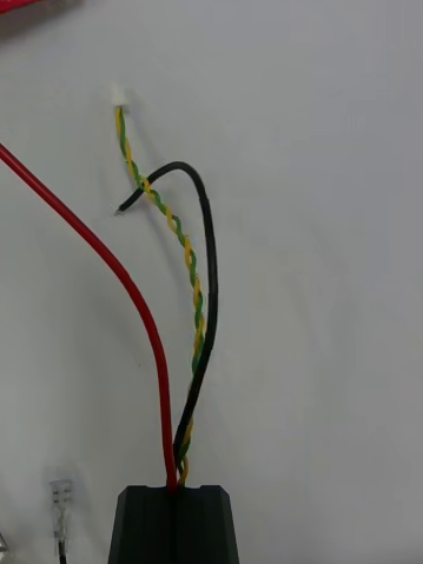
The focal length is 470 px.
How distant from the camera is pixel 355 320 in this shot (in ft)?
0.459

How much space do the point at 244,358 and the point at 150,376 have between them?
0.094 feet

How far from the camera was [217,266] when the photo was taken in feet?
0.438

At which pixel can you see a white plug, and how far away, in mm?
(118, 97), 121 mm

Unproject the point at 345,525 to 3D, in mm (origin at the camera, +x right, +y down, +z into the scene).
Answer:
(44, 80, 156)

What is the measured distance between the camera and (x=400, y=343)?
0.142 m

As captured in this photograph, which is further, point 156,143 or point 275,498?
point 275,498

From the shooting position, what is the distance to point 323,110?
0.412 ft

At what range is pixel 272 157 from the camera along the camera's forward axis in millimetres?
128

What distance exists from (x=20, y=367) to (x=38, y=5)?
0.101 meters

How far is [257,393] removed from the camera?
0.471 feet

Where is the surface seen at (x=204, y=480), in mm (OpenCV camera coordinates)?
(-2, 64, 149)

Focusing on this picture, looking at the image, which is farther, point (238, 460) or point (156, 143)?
point (238, 460)

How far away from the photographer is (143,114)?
12.3cm

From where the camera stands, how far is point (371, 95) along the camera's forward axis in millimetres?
126

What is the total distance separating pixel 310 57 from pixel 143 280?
7.5 centimetres

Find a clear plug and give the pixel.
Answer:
[61, 495]

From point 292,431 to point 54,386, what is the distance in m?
0.075

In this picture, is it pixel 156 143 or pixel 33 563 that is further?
pixel 33 563
